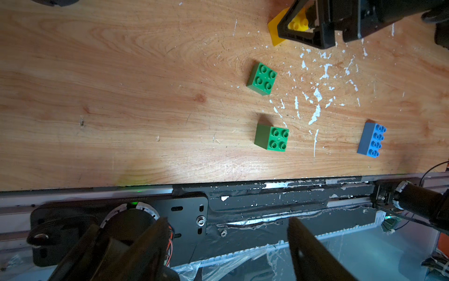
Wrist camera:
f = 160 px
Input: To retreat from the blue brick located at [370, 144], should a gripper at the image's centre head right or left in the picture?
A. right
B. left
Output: B
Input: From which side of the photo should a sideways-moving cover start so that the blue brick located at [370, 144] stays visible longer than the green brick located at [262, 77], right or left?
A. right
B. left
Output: B
